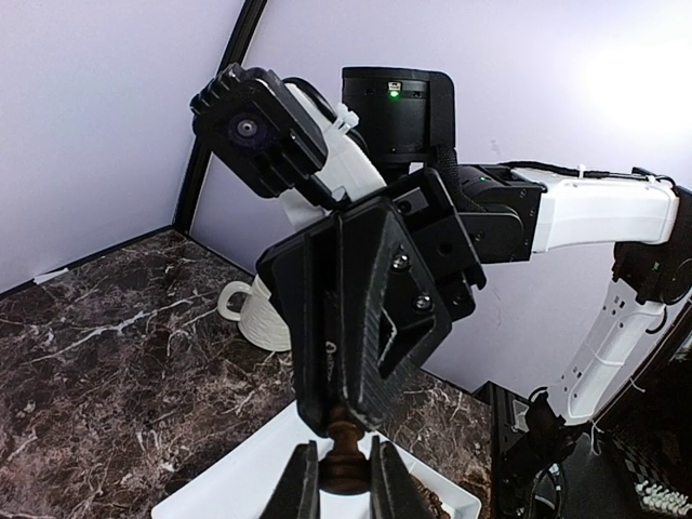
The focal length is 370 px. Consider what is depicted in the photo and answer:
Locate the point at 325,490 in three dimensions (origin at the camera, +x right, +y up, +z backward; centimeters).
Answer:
(-0.2, -4.8, -6.8)

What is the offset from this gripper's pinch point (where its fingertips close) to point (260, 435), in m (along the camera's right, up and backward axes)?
(-0.085, -0.131, -0.269)

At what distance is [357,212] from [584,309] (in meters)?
0.629

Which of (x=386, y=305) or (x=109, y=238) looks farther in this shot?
(x=109, y=238)

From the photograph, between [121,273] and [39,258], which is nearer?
[39,258]

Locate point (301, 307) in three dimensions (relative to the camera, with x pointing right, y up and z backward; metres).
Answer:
(-0.013, -0.017, -0.132)

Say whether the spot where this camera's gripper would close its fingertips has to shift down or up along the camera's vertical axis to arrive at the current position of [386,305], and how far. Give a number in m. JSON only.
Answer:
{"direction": "up", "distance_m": 0.036}

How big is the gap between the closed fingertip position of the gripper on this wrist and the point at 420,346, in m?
0.061

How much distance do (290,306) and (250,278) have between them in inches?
22.08

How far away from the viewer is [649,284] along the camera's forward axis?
0.288 meters

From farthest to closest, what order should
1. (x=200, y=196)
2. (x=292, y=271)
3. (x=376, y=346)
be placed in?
(x=200, y=196) → (x=292, y=271) → (x=376, y=346)

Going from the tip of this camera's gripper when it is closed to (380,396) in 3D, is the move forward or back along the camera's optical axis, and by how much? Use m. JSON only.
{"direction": "forward", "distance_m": 0.018}

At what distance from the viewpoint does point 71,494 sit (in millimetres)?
230

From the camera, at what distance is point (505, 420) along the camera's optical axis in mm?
582

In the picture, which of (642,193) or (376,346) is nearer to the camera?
(376,346)

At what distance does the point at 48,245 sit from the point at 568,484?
92.2 cm

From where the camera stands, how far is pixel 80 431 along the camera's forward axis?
288mm

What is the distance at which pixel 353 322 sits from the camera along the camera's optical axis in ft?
0.378

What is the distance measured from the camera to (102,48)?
37.0 centimetres

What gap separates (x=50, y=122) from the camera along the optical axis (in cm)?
35.7

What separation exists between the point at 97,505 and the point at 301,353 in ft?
0.996

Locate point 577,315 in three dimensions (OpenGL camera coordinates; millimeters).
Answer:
(447, -100, -585)

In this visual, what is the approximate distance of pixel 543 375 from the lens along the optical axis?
63.9cm

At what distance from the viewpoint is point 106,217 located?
21.66 inches

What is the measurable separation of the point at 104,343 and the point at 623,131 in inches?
33.02

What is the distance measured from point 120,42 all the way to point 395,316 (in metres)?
0.520

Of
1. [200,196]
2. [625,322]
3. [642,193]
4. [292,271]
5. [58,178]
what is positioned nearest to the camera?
[292,271]
